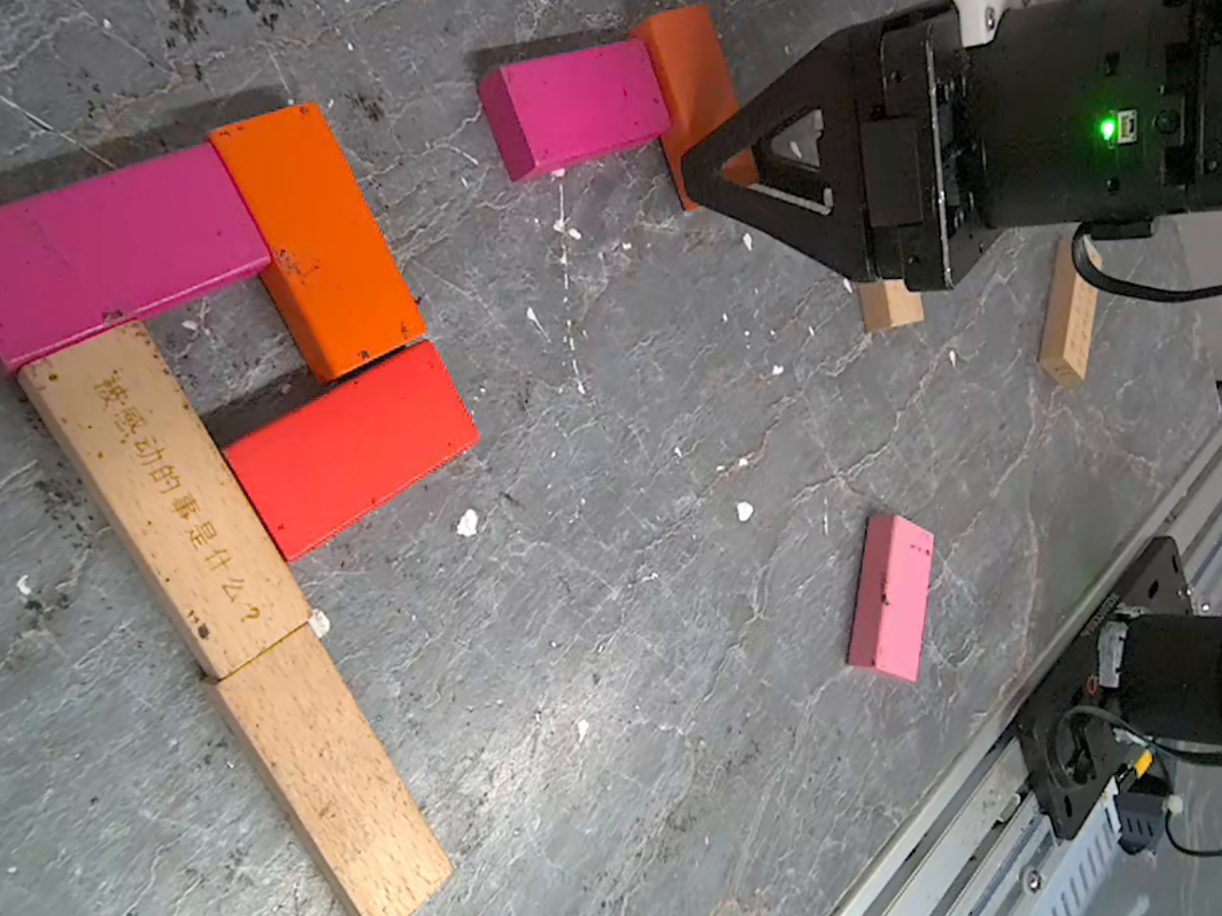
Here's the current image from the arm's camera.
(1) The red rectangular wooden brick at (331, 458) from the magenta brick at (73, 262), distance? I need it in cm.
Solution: 6.4 cm
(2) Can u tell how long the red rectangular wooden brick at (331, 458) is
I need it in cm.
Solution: 5.7 cm
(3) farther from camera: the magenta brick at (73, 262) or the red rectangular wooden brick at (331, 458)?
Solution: The red rectangular wooden brick
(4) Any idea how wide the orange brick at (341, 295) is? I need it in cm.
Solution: 2.7 cm
